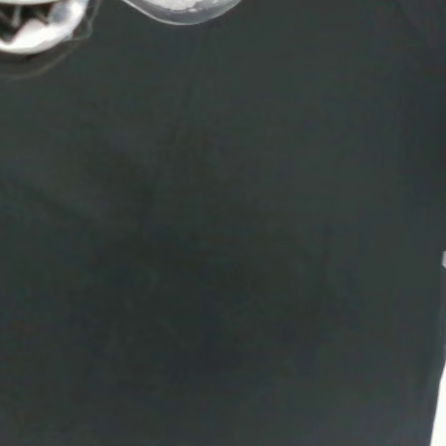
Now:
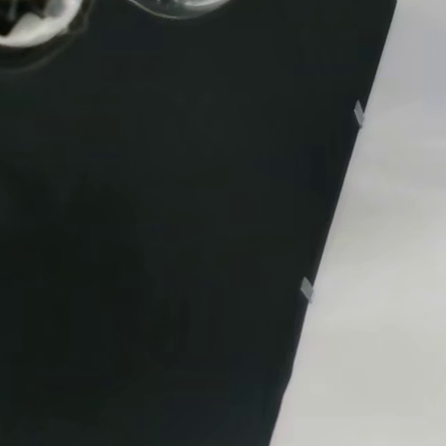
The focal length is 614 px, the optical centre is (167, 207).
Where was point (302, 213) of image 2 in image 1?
[430, 181]
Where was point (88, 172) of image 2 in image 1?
[188, 164]
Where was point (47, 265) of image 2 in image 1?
[162, 263]
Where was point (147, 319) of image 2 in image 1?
[275, 310]
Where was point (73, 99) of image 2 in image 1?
[162, 92]
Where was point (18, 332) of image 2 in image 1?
[143, 333]
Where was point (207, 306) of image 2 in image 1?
[338, 291]
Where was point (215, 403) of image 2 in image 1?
[364, 394]
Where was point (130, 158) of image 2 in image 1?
[230, 145]
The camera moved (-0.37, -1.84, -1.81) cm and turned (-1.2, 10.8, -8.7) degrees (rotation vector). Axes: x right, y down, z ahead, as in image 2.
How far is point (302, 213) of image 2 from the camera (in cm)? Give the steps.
In image 1: (430, 181)
Lens distortion: small
With the camera's turn undone = (430, 181) rotated by (1.2, -10.8, 8.7) degrees = (304, 199)
Parallax in y = 199 − 213 = -14 px
Pixels from centre = 199 − 207 = -8 px
Depth = (focal length × move down − pixels from centre × move ahead) ÷ parallax = (614 × (-1.84) − (-8) × (-1.81)) ÷ (-14) = (-1129.76 − 14.48) ÷ (-14) = -1144.24 ÷ (-14) = 81.7 cm
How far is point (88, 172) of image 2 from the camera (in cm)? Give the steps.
In image 1: (188, 164)
Lens distortion: small
With the camera's turn undone = (188, 164) rotated by (1.2, -10.8, 8.7) degrees = (79, 145)
Parallax in y = 145 − 172 = -27 px
Pixels from centre = 145 − 207 = -62 px
Depth = (focal length × move down − pixels from centre × move ahead) ÷ parallax = (614 × (-1.84) − (-62) × (-1.81)) ÷ (-27) = (-1129.76 − 112.22) ÷ (-27) = -1241.98 ÷ (-27) = 46.0 cm
